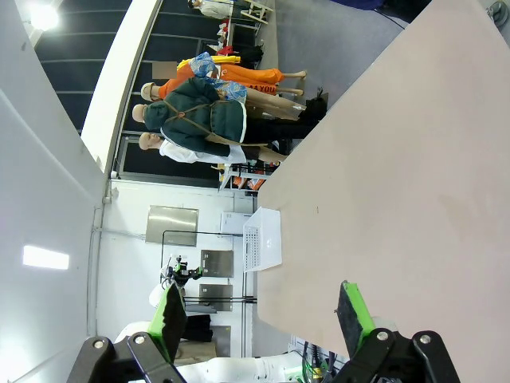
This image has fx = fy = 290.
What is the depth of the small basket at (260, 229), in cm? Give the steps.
True size ≈ 23.7 cm
Edge pixels: (261, 207), (263, 269)
Apparent size = √((263 − 261)² + (269 − 207)²) = 62 px
Depth = focal length × true size / apparent size = 290 × 23.7 / 62 = 110.9 cm
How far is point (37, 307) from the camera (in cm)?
207.9
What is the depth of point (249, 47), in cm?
484.9
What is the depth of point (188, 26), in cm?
490.6
